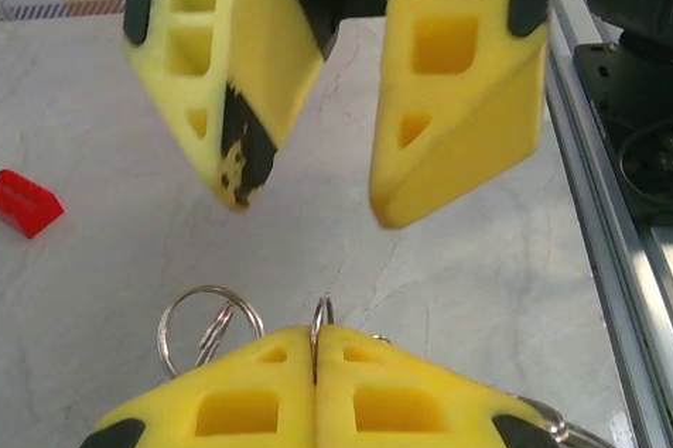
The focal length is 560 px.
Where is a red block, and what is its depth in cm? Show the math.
Location: (13, 198)
Edge pixels: (6, 222), (32, 183)
Size in the image = √((32 - 6)² + (222 - 183)²) = 47 px
Actual size ≈ 3.3 cm
Distance from the camera = focal length × actual size / size in the image = 560 × 3.3 / 47 = 39.3 cm
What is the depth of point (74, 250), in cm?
38.5
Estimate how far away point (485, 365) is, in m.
0.28
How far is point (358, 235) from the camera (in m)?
0.36
